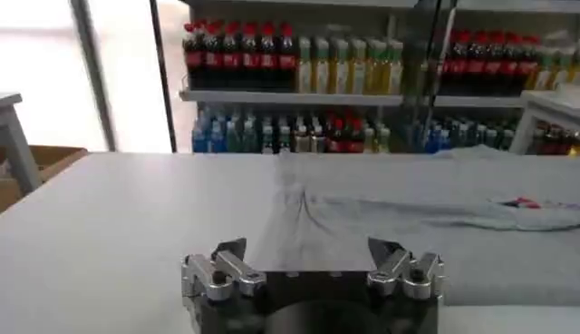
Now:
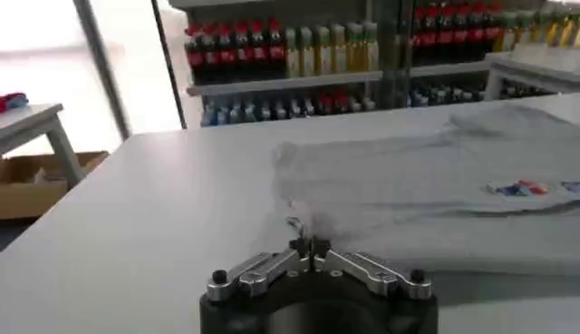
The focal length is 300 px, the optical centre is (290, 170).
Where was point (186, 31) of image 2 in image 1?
[185, 26]
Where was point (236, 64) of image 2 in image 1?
[239, 70]
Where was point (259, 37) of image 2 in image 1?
[269, 43]
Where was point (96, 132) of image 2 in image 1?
[76, 125]
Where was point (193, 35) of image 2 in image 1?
[193, 32]
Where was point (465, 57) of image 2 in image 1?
[494, 91]
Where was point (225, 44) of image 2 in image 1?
[229, 45]
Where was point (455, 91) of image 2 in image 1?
[478, 126]
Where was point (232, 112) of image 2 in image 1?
[229, 124]
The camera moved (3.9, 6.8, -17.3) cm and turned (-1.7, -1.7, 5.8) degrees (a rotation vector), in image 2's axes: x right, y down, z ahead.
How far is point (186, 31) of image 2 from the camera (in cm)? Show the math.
Match in image 1: (185, 26)
Lens distortion: small
Corrected for the turn = (185, 26) rotated by (1.7, 1.7, -5.8) degrees = (179, 28)
Disparity in x = 179 - 186 = -7 px, too small to triangulate
Depth: about 127.2 cm
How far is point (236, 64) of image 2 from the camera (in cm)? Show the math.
Match in image 1: (239, 70)
Lens distortion: small
Corrected for the turn = (239, 70) rotated by (1.7, 1.7, -5.8) degrees = (237, 66)
Disparity in y = 66 - 64 = 2 px, too small to triangulate
Depth: about 132.6 cm
